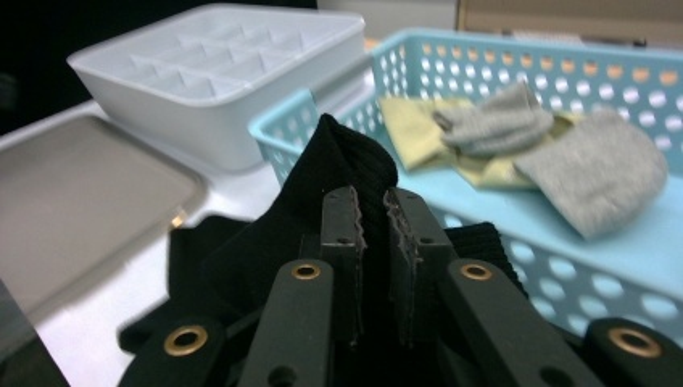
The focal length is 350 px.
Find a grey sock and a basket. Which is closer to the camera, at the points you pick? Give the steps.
Grey sock: at (598, 171), depth ~ 22.5 cm
Basket: at (612, 276), depth ~ 12.2 cm
Comparison: 12.2 < 22.5
Closer to the camera: basket
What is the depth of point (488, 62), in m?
0.302
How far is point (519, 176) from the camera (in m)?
0.256
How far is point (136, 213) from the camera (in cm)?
30.8
